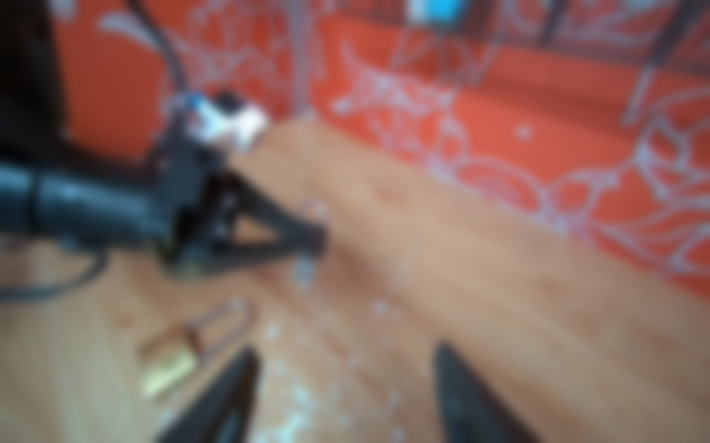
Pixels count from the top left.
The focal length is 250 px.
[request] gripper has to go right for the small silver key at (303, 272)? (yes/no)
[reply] No
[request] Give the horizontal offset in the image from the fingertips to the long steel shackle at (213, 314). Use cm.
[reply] 16.2 to the left
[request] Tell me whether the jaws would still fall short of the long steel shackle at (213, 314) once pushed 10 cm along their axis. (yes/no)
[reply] Yes
